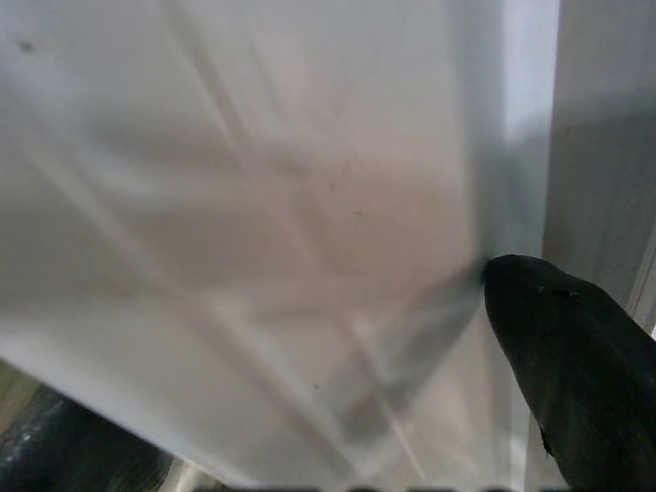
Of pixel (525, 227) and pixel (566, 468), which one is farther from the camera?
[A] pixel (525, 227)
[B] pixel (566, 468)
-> A
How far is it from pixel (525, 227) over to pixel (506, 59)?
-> 4 cm
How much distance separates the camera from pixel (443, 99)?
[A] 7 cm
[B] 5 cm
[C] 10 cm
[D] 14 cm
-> A
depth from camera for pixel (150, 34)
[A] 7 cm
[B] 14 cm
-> A
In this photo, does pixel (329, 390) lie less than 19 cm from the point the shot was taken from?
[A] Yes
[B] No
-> A
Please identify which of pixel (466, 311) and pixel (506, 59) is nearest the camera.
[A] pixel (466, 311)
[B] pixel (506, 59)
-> B
